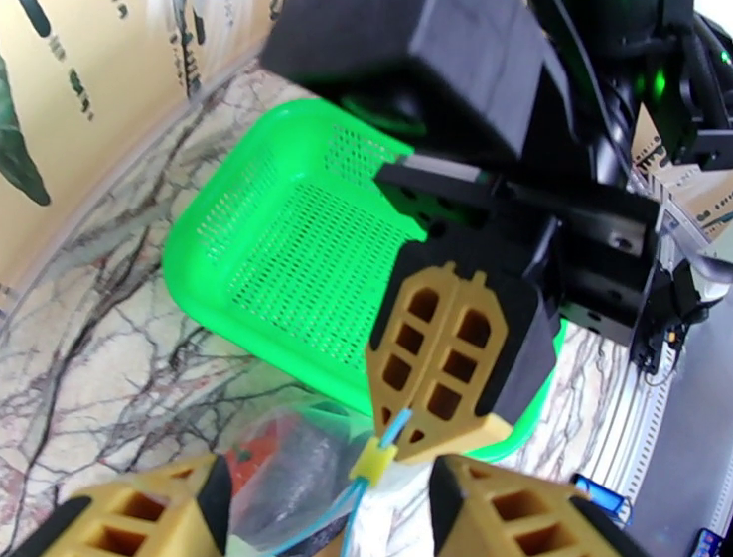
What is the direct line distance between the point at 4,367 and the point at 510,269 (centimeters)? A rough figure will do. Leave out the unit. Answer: 57
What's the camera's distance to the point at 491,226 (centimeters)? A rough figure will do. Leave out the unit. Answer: 13
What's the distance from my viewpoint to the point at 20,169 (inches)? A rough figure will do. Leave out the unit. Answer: 12
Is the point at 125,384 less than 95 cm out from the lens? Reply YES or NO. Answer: YES.
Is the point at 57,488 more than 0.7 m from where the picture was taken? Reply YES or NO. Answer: NO.
